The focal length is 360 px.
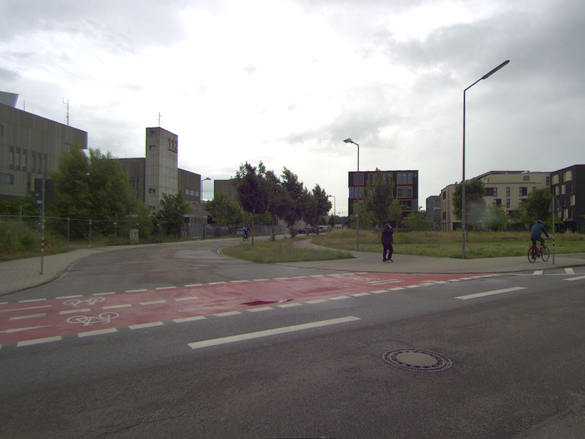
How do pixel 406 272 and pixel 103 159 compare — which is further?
pixel 103 159

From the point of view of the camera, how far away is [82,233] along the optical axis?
108ft

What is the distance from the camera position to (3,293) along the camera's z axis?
28.2ft

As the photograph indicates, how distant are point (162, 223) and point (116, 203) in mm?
7309

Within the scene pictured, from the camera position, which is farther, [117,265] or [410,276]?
[117,265]

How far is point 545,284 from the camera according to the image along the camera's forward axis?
942cm

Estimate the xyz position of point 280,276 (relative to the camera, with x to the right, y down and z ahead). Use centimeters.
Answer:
(-35, 168, 1109)

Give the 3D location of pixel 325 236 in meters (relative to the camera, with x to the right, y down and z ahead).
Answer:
(3.63, 1.80, 38.96)

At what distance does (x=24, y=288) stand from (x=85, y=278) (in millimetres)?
1764

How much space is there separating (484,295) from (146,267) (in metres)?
11.2

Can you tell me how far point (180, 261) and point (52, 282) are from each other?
5381 millimetres

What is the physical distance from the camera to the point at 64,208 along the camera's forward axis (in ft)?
106

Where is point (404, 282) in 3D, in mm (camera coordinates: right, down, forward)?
(3053, 1647, 9707)

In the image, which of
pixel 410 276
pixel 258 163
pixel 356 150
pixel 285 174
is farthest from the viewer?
pixel 285 174

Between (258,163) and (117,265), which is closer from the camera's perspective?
(117,265)

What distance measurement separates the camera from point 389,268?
13526 mm

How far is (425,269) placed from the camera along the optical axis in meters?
13.2

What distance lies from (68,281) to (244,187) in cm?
1820

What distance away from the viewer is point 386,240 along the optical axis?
16.5 meters

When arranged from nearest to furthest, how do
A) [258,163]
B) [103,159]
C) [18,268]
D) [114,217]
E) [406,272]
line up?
[406,272] → [18,268] → [258,163] → [114,217] → [103,159]

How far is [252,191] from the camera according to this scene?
2715 centimetres

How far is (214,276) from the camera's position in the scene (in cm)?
1092

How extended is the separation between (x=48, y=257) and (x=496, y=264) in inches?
794
